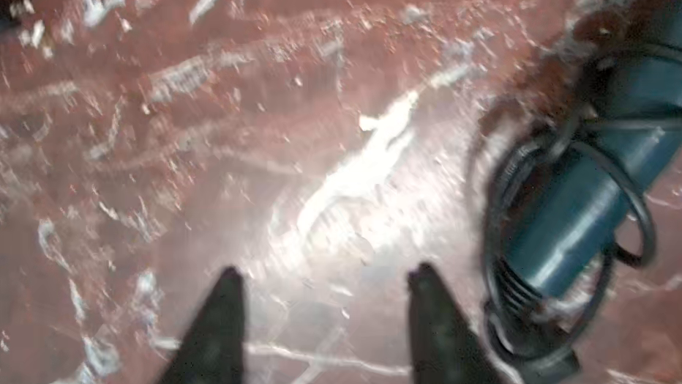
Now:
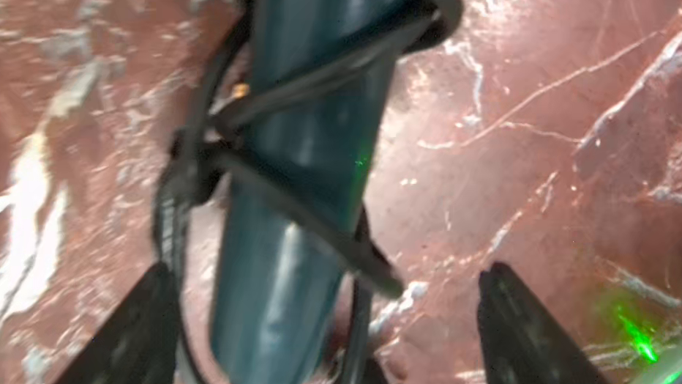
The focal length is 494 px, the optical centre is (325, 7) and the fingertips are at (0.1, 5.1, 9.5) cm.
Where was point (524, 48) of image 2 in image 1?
out of view
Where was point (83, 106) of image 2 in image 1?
[449, 87]
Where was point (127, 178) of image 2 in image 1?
[455, 140]
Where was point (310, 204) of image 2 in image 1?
[628, 187]
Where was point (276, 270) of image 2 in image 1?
[586, 215]
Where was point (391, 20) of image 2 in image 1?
out of view
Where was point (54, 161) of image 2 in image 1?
[416, 113]
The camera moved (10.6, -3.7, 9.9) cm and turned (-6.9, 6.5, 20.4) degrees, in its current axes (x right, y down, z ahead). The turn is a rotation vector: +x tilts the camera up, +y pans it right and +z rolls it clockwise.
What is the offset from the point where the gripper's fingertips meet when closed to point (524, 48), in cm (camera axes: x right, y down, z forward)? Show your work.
Match in image 1: out of view, so can't triangulate
Depth by eye: about 14.2 cm
Right of the camera = (x - centre x) * depth / focal length = (524 - 325) * 14.2 / 494 = 5.7 cm
Down from the camera = (y - centre y) * depth / focal length = (48 - 7) * 14.2 / 494 = 1.2 cm
Offset = (right, down, depth) - fingertips = (5.7, 1.2, 14.2) - (0.1, 5.1, 9.5) = (5.6, -3.9, 4.7) cm
Would the fingertips close on that exact spot? no
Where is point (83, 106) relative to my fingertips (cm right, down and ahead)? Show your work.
Match in image 1: (449, 87)
Lens distortion: small
Corrected for the turn = (449, 87) rotated by (6.9, -6.5, -20.4) degrees = (400, -10)
Disparity in x = 400 - 83 = 317 px
Pixels from centre = 400 - 325 = 75 px
Depth = (focal length * move right - pixels from centre * move ahead) / disparity = (494 * 10.6 - 75 * 9.9) / 317 = (5236.4 - 742.5) / 317 = 4493.9 / 317 = 14.2 cm
Right of the camera: about -7.0 cm
Down from the camera: about 2.7 cm
Offset = (right, down, depth) - fingertips = (-7.0, 2.7, 14.2) - (0.1, 5.1, 9.5) = (-7.1, -2.4, 4.7) cm
Would the fingertips close on that exact spot? no
